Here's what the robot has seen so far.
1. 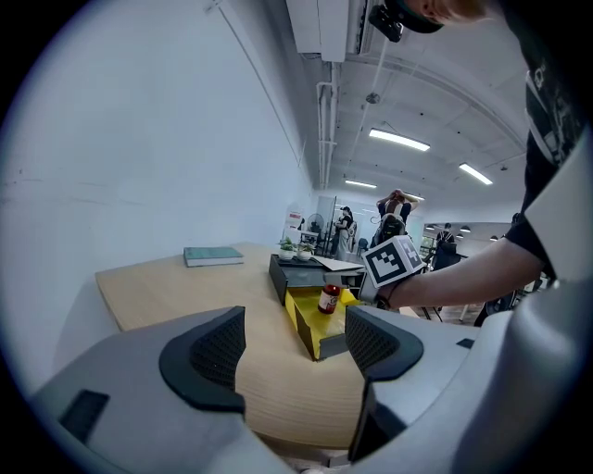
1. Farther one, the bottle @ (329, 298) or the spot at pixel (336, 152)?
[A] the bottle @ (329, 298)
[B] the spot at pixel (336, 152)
B
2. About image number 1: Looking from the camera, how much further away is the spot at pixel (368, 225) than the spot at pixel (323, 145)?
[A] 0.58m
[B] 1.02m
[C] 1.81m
C
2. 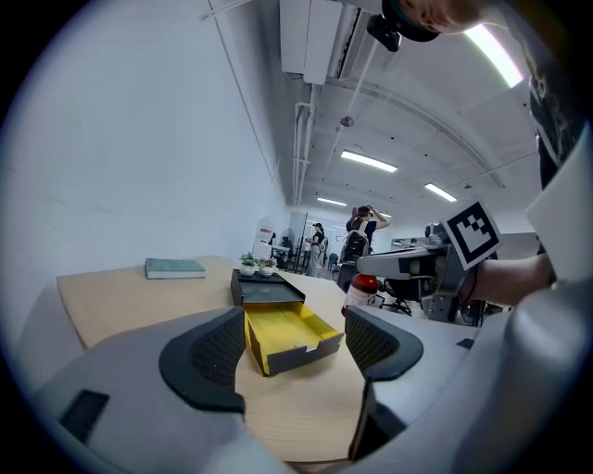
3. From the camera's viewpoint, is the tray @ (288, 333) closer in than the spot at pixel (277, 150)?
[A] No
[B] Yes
B
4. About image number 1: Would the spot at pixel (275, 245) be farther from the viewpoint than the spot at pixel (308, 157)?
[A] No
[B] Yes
A
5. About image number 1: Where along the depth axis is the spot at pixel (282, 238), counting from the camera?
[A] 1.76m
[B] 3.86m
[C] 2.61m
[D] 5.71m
C
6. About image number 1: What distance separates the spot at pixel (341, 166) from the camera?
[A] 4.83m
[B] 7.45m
A
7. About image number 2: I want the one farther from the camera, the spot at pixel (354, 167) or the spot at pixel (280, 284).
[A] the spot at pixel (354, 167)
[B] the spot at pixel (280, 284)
A
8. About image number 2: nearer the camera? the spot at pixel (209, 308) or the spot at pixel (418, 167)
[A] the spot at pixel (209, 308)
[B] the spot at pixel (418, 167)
A
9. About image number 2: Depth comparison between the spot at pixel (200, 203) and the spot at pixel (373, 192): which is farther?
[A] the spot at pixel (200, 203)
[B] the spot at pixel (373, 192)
B
